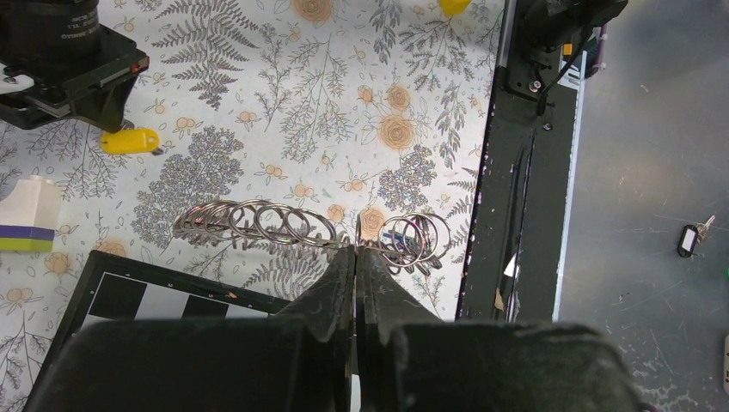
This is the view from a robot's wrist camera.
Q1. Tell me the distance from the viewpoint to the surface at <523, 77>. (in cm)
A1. 46.4 cm

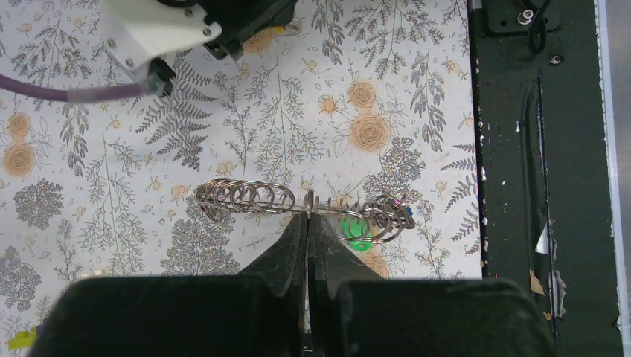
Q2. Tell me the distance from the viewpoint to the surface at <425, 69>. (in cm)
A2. 33.9 cm

